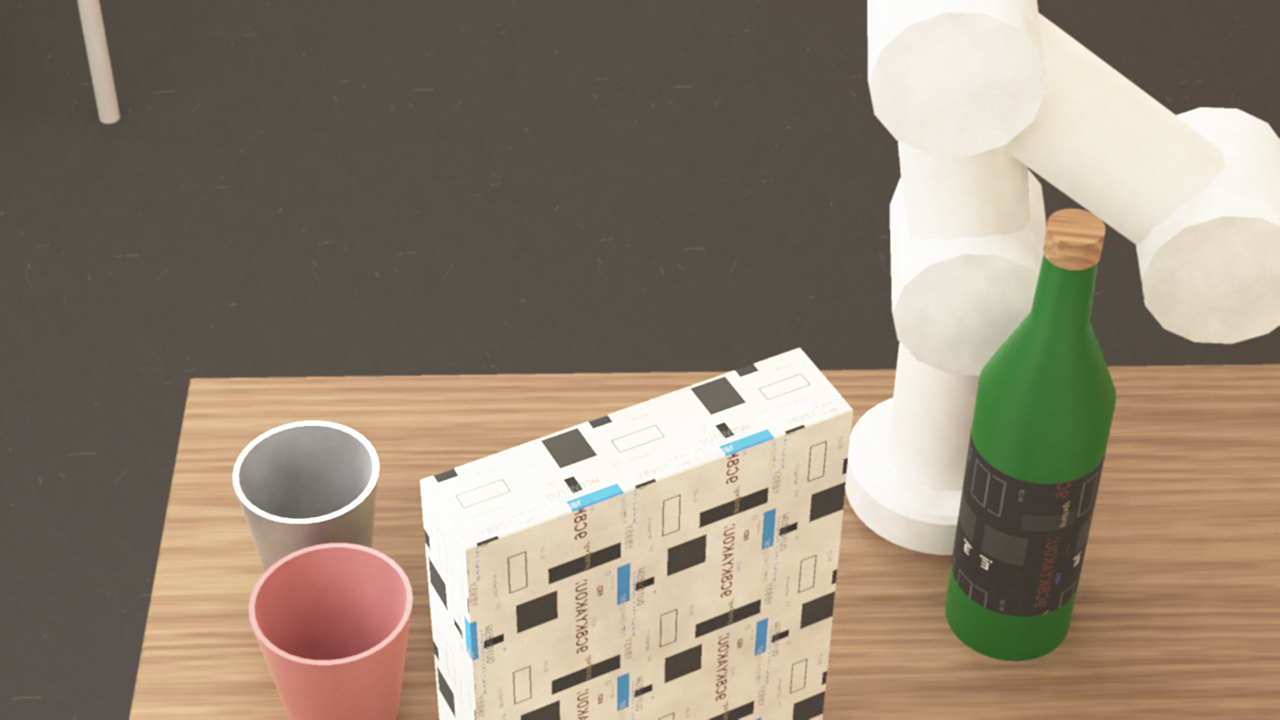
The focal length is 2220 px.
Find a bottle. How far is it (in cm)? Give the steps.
Location: (1034, 460)
Edges: (972, 421), (1106, 448)
Span in the image = sqrt((1106 - 972)^2 + (448 - 421)^2) = 137 px
Real span ≈ 7.5 cm
Distance = focal length * real span / span in the image = 2220 * 7.5 / 137 = 121.5 cm
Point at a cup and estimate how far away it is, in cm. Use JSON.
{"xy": [307, 488], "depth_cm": 135.9}
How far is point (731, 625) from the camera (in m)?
1.153
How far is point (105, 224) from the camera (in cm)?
293.4
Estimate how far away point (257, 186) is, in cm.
299.7
